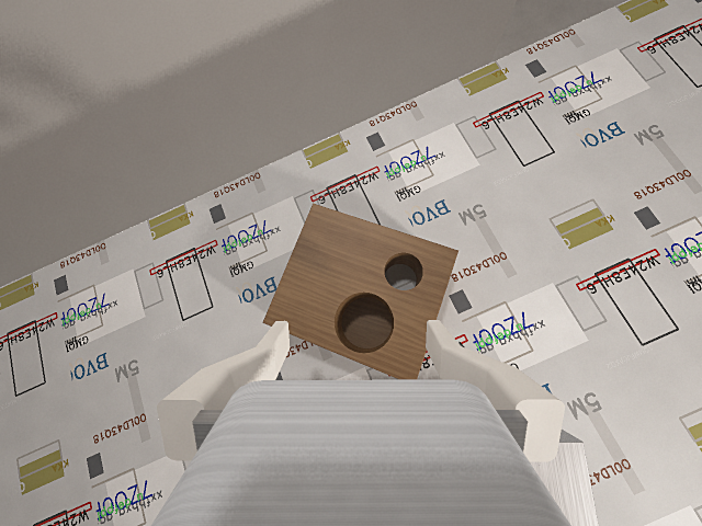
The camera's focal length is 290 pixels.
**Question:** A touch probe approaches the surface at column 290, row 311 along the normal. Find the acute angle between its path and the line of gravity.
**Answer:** Approx. 0°.

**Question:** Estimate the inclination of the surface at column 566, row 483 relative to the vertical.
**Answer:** Approx. 90°.

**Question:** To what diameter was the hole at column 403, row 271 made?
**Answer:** Approx. 0.027m.

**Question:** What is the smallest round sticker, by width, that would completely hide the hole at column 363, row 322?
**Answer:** Approx. 0.041m.

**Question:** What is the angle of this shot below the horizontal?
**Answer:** Approx. 77°.

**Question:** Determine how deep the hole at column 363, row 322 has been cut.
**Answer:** Approx. 0.038m.

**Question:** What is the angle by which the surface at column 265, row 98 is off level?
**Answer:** Approx. 90°.

